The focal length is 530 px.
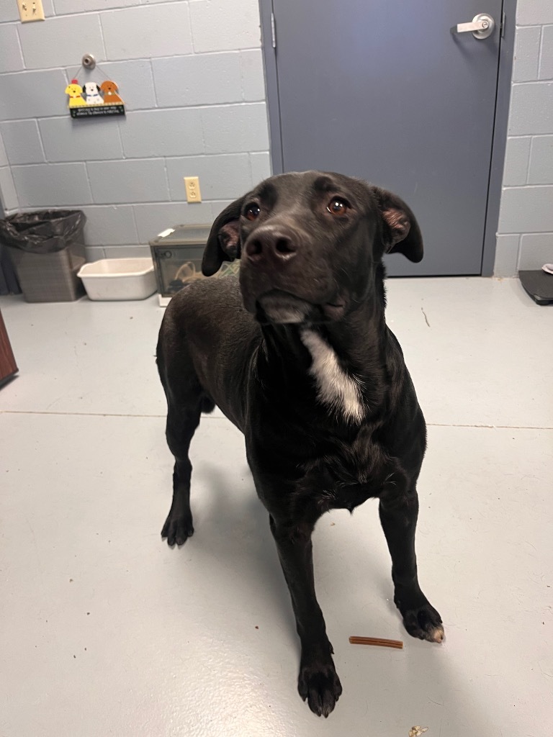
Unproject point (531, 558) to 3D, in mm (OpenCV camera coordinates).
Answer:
(617, 460, 1291)

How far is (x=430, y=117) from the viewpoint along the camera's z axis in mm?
3047

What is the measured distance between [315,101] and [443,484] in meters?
2.46

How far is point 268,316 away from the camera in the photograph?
0.83 metres

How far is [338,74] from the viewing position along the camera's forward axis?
304 cm

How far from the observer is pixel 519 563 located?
1.28 m

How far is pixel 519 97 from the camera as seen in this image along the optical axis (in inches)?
115

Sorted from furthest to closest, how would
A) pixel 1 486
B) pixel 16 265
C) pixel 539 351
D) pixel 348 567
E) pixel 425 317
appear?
1. pixel 16 265
2. pixel 425 317
3. pixel 539 351
4. pixel 1 486
5. pixel 348 567

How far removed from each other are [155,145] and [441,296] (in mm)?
2000

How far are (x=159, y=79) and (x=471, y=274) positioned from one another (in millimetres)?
2251

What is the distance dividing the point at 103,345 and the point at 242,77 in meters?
1.78

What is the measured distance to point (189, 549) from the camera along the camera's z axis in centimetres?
144

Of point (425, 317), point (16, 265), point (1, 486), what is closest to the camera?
point (1, 486)

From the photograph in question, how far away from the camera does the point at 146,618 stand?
4.07 ft

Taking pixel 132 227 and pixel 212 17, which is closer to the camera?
pixel 212 17

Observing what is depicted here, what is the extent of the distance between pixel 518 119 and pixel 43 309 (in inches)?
120

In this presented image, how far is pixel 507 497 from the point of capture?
149cm

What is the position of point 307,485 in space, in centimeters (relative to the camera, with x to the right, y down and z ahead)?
(5, 21, 95)

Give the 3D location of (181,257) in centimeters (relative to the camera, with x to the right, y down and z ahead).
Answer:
(-57, -67, 319)

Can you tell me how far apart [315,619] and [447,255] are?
2.73 m

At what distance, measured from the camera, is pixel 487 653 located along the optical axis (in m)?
1.08

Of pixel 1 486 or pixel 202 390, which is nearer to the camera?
pixel 202 390
